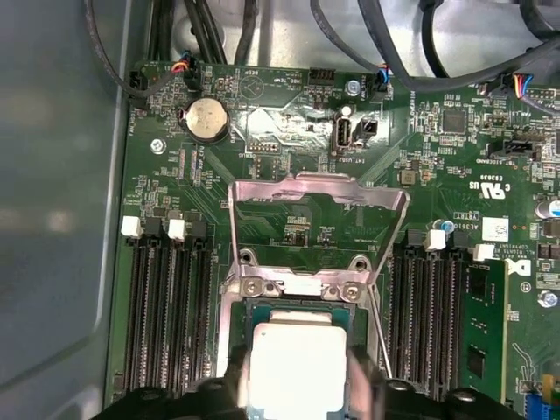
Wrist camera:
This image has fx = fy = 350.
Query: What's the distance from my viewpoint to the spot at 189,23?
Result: roughly 0.190m
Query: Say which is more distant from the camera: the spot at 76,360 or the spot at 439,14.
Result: the spot at 439,14
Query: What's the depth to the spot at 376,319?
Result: roughly 0.165m
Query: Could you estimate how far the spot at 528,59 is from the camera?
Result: roughly 0.162m
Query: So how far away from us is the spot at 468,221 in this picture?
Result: roughly 0.170m
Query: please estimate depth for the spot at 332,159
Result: roughly 0.171m
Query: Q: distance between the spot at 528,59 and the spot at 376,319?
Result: roughly 0.143m
